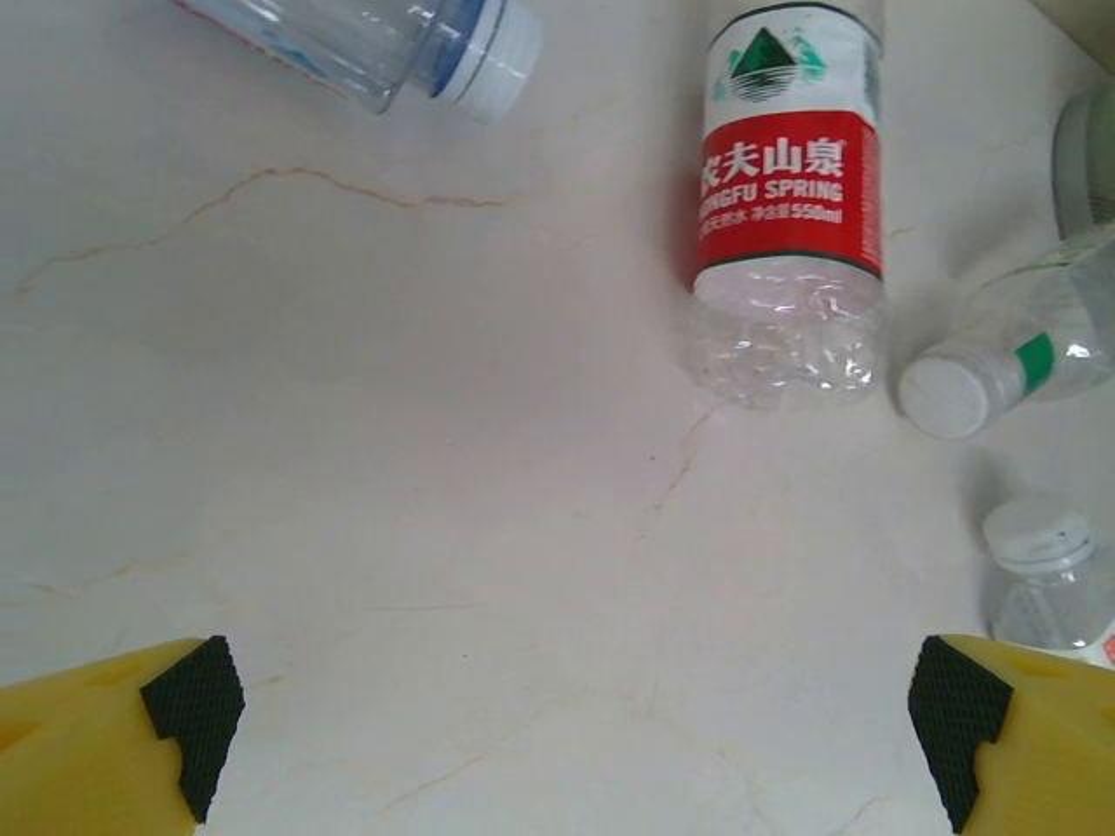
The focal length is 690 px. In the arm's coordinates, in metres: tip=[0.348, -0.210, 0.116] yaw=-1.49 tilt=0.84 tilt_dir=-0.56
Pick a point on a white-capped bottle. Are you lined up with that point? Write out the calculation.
White-capped bottle: pixel (466, 51)
Spot straight below the gripper: (356, 619)
Offset right in the picture ≈ 0.009 m
Offset up in the picture ≈ 0.140 m
Picture right, in the arm's axes = (cos(yaw), sin(yaw)) = (cos(-1.49), sin(-1.49)) = (0.081, -0.997)
Picture up, in the arm's axes = (-sin(yaw), cos(yaw)) = (0.997, 0.081)
Move = offset right × picture right + offset up × picture up = 0.009 × (0.081, -0.997) + 0.140 × (0.997, 0.081) = (0.140, 0.002) m
Goal = tip + move = (0.348, -0.210) + (0.140, 0.002) = (0.488, -0.208) m
Distance to move = √(0.140² + 0.002²) = 0.140 m
Lined up (within 0.02 m)? 0.140 ≥ 0.02, so no
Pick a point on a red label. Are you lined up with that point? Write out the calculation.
Red label: pixel (791, 178)
Spot straight below the gripper: (356, 619)
Offset right in the picture ≈ 0.115 m
Offset up in the picture ≈ 0.130 m
Picture right, in the arm's axes = (cos(yaw), sin(yaw)) = (cos(-1.49), sin(-1.49)) = (0.081, -0.997)
Picture up, in the arm's axes = (-sin(yaw), cos(yaw)) = (0.997, 0.081)
Move = offset right × picture right + offset up × picture up = 0.115 × (0.081, -0.997) + 0.130 × (0.997, 0.081) = (0.139, -0.104) m
Goal = tip + move = (0.348, -0.210) + (0.139, -0.104) = (0.487, -0.314) m
Distance to move = √(0.139² + (-0.104)²) = 0.174 m
Lined up (within 0.02 m)? 0.174 ≥ 0.02, so no
